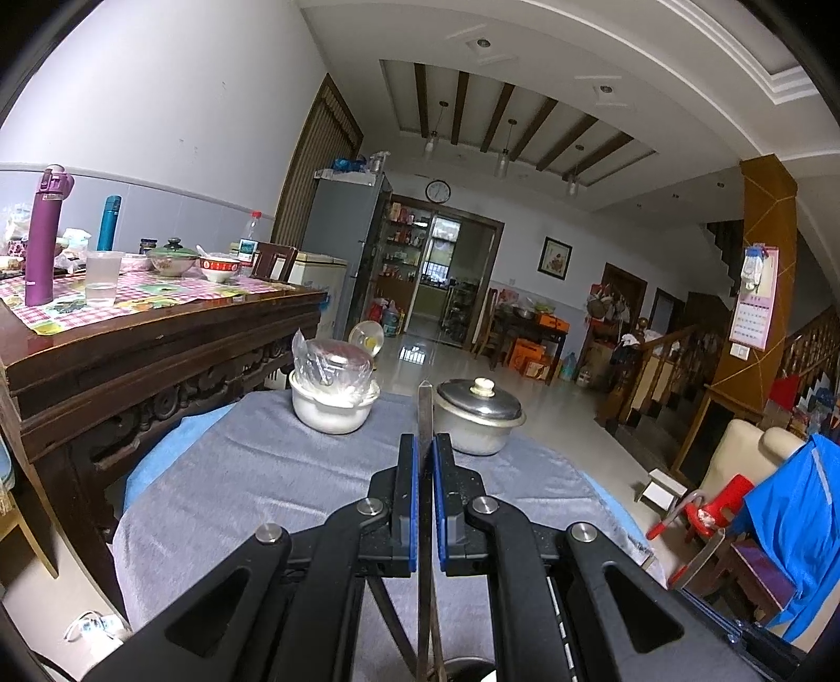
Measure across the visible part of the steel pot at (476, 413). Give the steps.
Real size ≈ 19.0 cm
Edge pixels: (440, 384), (506, 441)
Apparent size = √((506 − 440)² + (441 − 384)²) = 87 px
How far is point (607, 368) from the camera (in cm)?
438.4
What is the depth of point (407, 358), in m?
3.626
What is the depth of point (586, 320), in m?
4.731
